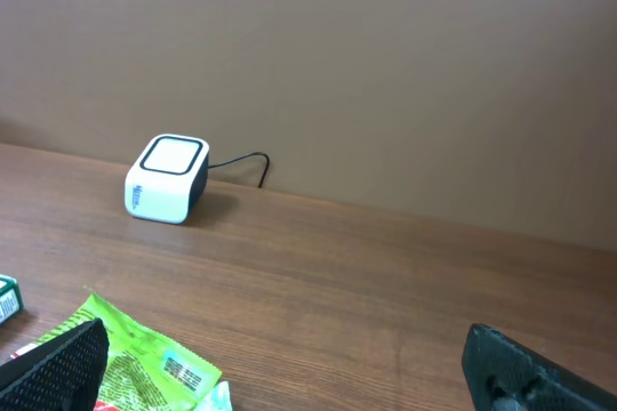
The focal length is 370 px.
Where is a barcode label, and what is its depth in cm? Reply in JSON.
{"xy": [176, 367], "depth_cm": 26.5}
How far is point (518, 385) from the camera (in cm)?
7.3
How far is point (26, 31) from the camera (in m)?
0.60
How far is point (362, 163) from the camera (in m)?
0.60
